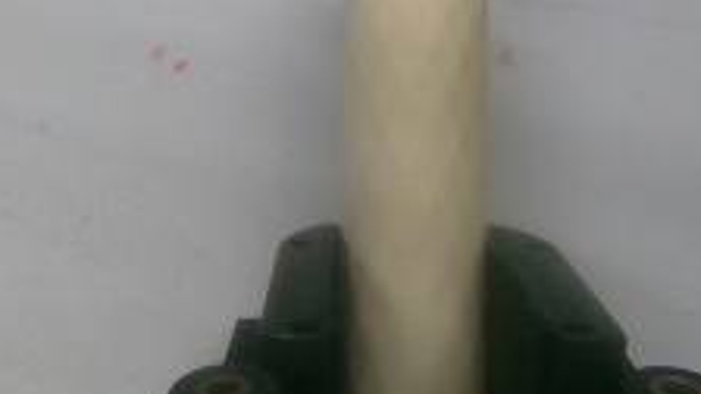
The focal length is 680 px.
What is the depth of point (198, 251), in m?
0.132
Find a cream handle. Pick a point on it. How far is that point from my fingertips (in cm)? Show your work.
Where the fingertips would meet: pixel (409, 305), depth ≈ 11.2 cm
Cream handle: pixel (414, 126), depth ≈ 9.1 cm
Forward = object depth − fingertip depth = 9.1 − 11.2 = -2.1 cm
Right of the fingertips ≈ -0.1 cm
Down from the fingertips ≈ -2.5 cm
Total distance = √(forward² + right² + down²) = √((-2.1)² + (-0.1)² + (-2.5)²) = 3.3 cm
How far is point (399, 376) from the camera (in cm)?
9.0
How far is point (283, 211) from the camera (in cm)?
13.5
